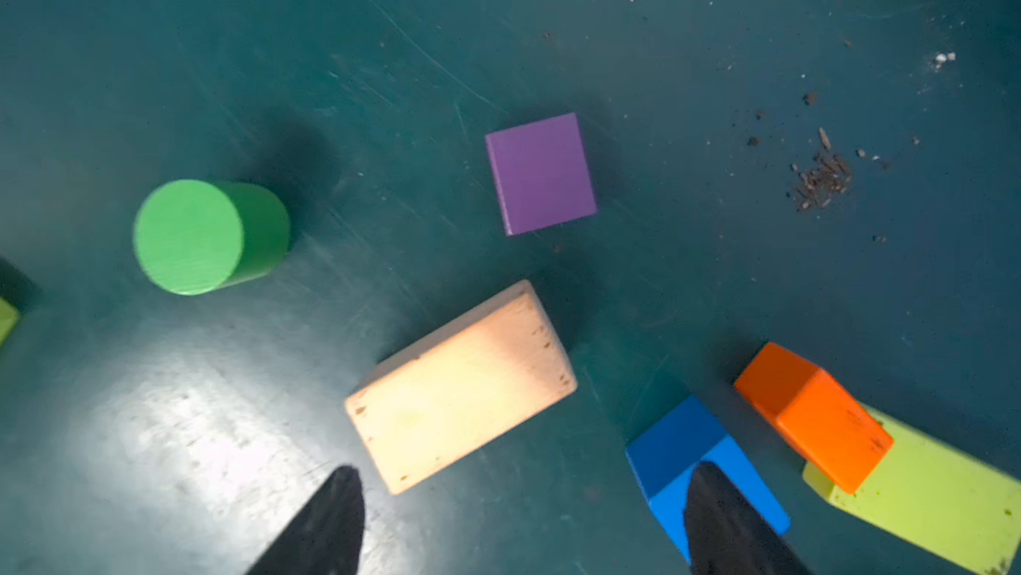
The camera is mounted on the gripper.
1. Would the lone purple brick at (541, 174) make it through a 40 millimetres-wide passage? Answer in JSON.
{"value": true}
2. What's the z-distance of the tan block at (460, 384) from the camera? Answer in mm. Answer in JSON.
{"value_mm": 135}
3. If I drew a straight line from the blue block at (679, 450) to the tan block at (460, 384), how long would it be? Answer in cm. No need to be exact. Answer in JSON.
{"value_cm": 7}
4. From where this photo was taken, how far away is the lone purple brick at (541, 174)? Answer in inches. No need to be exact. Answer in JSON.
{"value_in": 6}
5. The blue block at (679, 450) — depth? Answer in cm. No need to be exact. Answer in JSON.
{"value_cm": 15}
